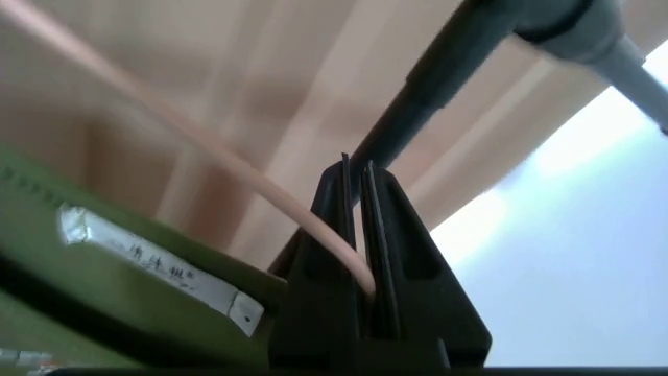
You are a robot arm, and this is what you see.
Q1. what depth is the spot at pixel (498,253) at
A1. Roughly 79.4 centimeters

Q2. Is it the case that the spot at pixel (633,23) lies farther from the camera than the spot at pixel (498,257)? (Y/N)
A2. N

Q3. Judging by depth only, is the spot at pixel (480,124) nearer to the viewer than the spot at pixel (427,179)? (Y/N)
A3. Y

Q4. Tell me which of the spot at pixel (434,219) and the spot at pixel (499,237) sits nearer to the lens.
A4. The spot at pixel (499,237)

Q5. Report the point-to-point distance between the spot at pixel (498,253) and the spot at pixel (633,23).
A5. Roughly 49.8 centimeters

